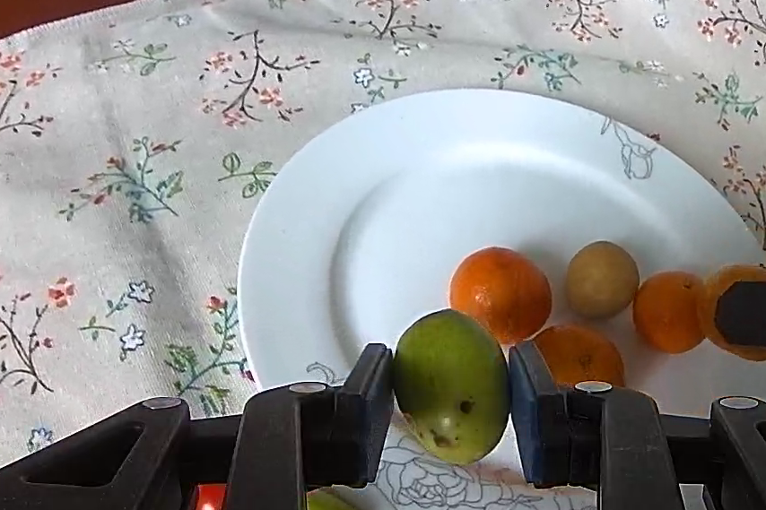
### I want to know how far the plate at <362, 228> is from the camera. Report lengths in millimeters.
Measured from the camera, the plate at <362, 228> is 246 millimeters away.

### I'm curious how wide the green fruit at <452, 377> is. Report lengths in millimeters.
To grasp the green fruit at <452, 377>, the gripper must open about 26 millimeters.

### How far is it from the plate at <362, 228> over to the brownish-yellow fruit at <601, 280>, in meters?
Measured in 3D, the distance from the plate at <362, 228> to the brownish-yellow fruit at <601, 280> is 0.088 meters.

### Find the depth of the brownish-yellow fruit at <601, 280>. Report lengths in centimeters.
From the viewpoint of this photo, the brownish-yellow fruit at <601, 280> is 22.7 centimeters away.

